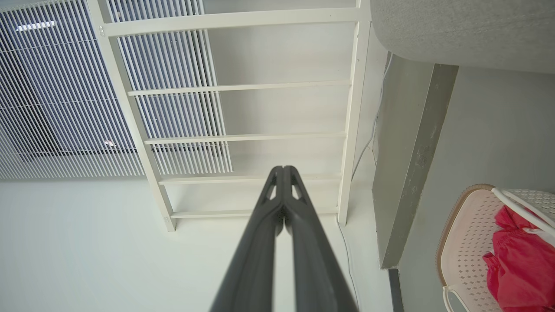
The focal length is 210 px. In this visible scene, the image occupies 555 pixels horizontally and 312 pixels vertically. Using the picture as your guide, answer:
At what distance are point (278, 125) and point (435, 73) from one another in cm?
65.3

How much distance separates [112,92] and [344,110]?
1.060m

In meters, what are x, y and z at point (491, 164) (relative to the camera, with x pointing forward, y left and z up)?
(0.479, -0.493, -0.026)

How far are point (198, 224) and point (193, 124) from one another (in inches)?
19.75

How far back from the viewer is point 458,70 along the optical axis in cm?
56.3

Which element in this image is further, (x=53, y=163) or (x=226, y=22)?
(x=53, y=163)

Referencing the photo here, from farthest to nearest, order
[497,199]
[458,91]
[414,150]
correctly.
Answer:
1. [414,150]
2. [458,91]
3. [497,199]

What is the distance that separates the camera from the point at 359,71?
0.704 metres

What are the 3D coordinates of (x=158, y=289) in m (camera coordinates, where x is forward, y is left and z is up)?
(0.922, 0.548, -0.617)

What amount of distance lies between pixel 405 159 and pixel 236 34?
32.03 inches

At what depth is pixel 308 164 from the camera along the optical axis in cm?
110.0

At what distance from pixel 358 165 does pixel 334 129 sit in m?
0.226

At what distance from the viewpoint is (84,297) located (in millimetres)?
917

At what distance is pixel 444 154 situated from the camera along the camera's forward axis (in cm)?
63.3

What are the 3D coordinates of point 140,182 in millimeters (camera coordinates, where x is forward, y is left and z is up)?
(1124, 756, -160)

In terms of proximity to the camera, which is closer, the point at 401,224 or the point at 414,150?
the point at 414,150

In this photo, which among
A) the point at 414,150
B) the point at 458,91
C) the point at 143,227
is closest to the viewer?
the point at 458,91

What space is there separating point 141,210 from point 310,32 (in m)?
1.170

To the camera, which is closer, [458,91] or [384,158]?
[458,91]

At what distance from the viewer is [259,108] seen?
101.7cm

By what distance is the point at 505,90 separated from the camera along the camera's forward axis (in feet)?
1.426

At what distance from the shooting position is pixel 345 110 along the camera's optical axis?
3.298 ft

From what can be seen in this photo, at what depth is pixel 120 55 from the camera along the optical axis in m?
0.721
